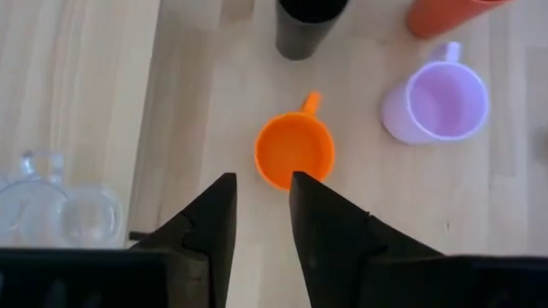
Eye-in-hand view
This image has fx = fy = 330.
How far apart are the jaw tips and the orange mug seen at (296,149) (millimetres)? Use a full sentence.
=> The gap from the gripper tips to the orange mug seen at (296,149) is around 308 millimetres.
